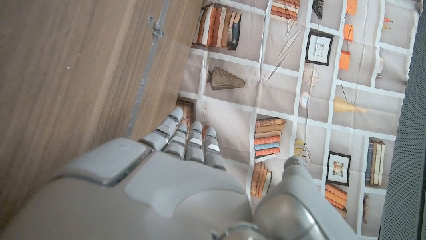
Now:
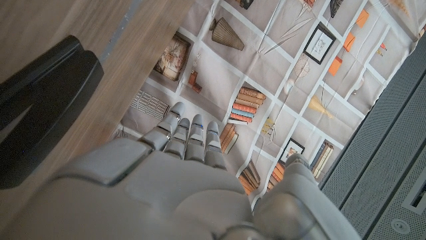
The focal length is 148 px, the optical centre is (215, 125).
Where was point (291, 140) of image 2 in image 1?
[331, 153]
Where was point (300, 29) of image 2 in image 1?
[293, 43]
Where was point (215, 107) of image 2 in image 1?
[236, 152]
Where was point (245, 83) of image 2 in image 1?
[258, 115]
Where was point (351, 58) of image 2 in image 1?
[358, 45]
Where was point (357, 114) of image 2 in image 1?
[394, 95]
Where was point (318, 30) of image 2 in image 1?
[312, 36]
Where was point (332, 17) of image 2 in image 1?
[320, 18]
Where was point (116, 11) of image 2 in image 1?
[120, 128]
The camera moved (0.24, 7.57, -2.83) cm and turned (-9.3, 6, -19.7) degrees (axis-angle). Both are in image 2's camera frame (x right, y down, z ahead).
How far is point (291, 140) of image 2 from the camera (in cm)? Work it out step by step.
In image 1: (331, 153)
Lens distortion: small
Without the rotation = (331, 153) rotated by (9.3, -6, 19.7) degrees = (294, 159)
Shift in y = 159 - 140 = 19 px
Pixels from centre = 159 - 125 = 34 px
Depth = (focal length * move down - pixels from centre * move ahead) / shift = (148 * 7.57 - 34 * (-2.83)) / 19 = (1120.36 - (-96.22)) / 19 = 1216.58 / 19 = 64.0 cm
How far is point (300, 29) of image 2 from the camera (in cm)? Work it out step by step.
In image 1: (293, 43)
Lens distortion: small, but non-square pixels can throw off triangulation
Depth ~ 56.4 cm
